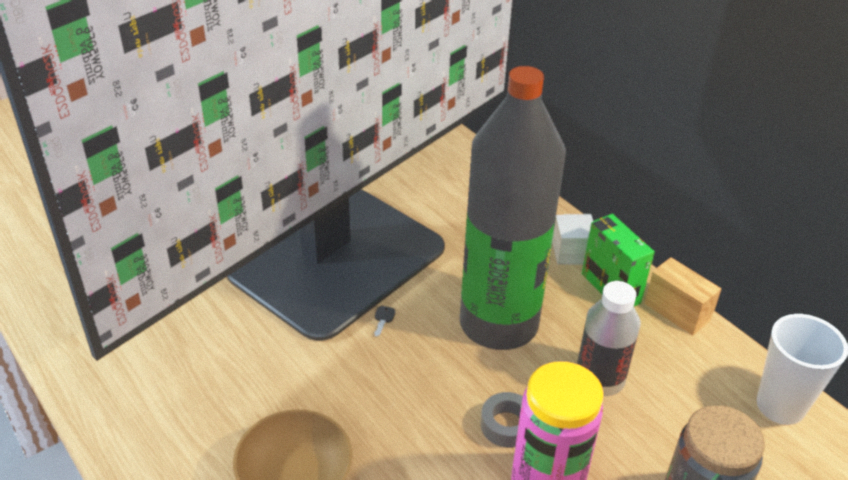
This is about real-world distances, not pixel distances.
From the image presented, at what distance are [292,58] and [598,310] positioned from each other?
376 millimetres

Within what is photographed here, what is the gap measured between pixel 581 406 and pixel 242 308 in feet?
1.401

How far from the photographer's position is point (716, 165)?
1.365m

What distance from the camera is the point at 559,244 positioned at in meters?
1.073

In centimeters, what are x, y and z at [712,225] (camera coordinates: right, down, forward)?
(44.3, -2.2, 141.9)

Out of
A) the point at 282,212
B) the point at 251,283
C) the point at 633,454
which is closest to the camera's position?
the point at 633,454

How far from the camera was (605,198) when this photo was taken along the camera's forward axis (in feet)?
5.246

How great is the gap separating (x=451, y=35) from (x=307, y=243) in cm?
28.6

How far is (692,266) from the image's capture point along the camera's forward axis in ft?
4.888

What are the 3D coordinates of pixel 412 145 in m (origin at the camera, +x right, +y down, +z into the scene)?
(-0.013, -0.111, 1.084)

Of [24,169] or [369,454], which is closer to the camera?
[369,454]

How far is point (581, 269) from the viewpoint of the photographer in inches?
42.58

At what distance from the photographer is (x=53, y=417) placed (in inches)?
35.65

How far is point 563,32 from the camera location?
1.520 m

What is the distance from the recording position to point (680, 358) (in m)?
0.981

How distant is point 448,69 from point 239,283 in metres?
0.342

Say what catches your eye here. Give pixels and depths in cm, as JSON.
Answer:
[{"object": "box", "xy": [616, 257], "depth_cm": 100.1}, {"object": "key", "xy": [383, 317], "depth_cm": 101.1}]
